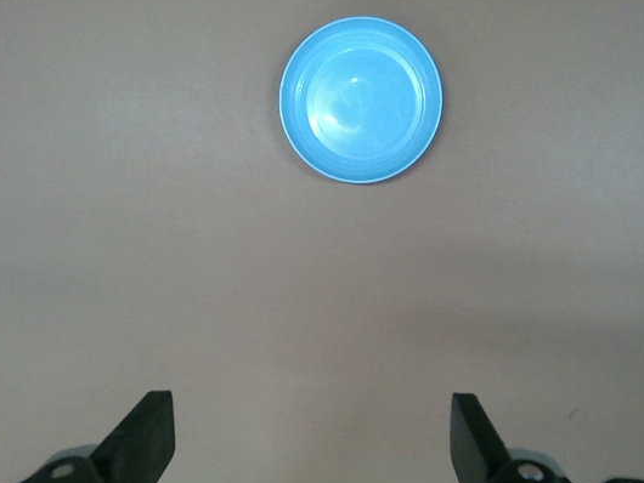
is the camera less than 30 centimeters away from the point at (490, 413)
Answer in JSON.

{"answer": false}

Give me the depth of the blue plate located at (361, 100). Use cm. Answer in JSON.

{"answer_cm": 59.2}

Along the viewing direction, how far away is the point at (227, 414) (cm)? Answer in JSON.

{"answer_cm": 66.6}

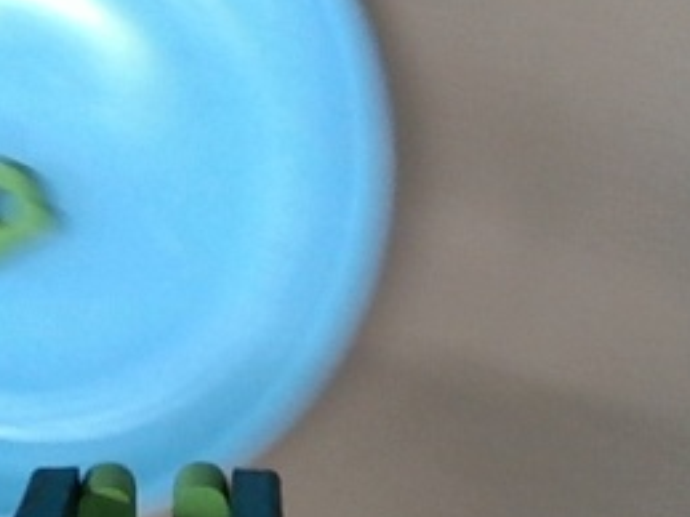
is the camera less than 50 centimeters away from the point at (150, 25)
Answer in JSON.

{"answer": true}

Give me the depth of the point at (579, 158). Use cm. Answer in JSON.

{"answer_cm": 27.2}

Along the viewing direction, how far away is the point at (552, 342) (cm)? Answer in JSON.

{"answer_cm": 28.3}

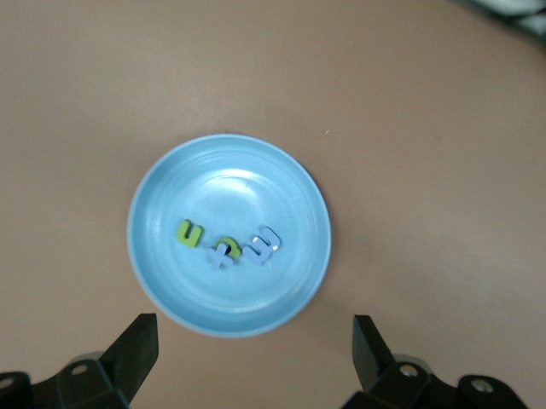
is the camera less than 74 centimeters away from the yellow-green located at (188, 233)
Answer in JSON.

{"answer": true}

Give me the depth of the blue plate located at (228, 234). Use cm. Answer in JSON.

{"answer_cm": 34.1}

Along the viewing direction, how far away is the point at (132, 319) (cm)? Answer in JSON.

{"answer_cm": 36.3}

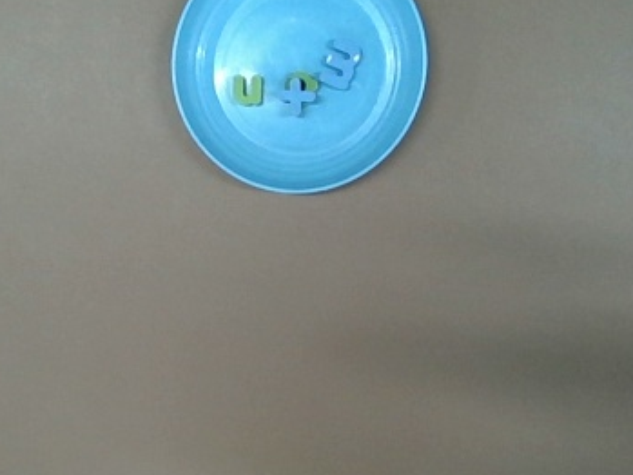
is the camera less than 88 centimeters away from the blue plate located at (300, 64)
Answer in JSON.

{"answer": true}

Give me the depth of the point at (153, 133). Use cm. Answer in JSON.

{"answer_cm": 58.6}

Along the viewing direction, how far away is the point at (506, 171) (cm)? Answer in JSON.

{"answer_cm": 59.9}

